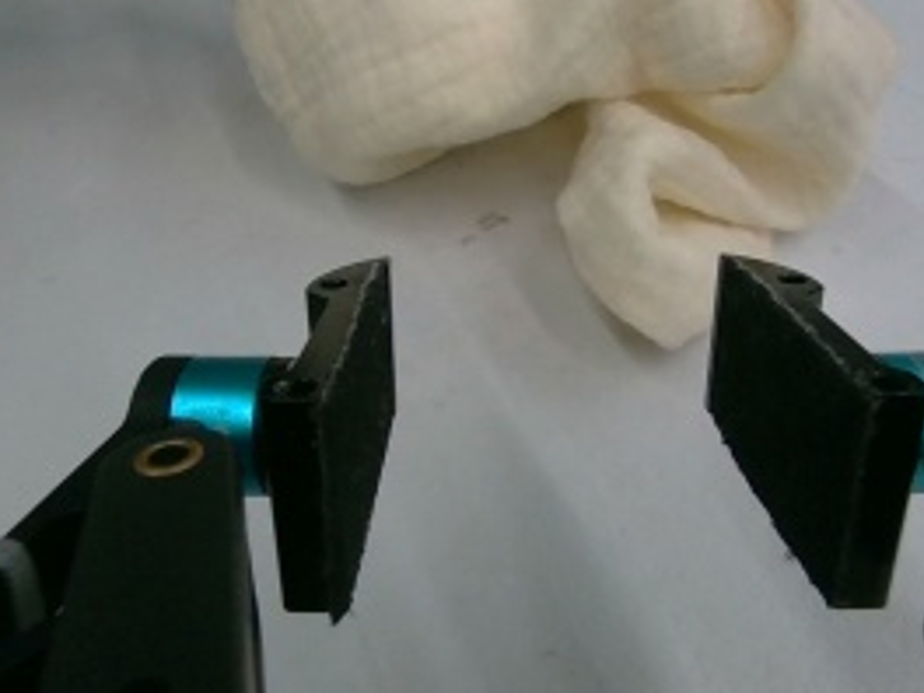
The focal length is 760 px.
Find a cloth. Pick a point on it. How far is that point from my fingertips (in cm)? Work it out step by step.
Where the fingertips would meet: at (535, 334), depth ≈ 11.2 cm
Cloth: at (463, 1), depth ≈ 18.8 cm
Ahead = object depth − fingertip depth = 18.8 − 11.2 = 7.6 cm
Right of the fingertips ≈ -1.2 cm
Down from the fingertips ≈ -7.8 cm
Straight-line distance = √(ahead² + right² + down²) = √(7.6² + (-1.2)² + (-7.8)²) = 11.0 cm
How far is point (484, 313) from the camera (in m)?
0.20
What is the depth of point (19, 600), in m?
0.07
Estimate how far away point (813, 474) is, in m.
0.08
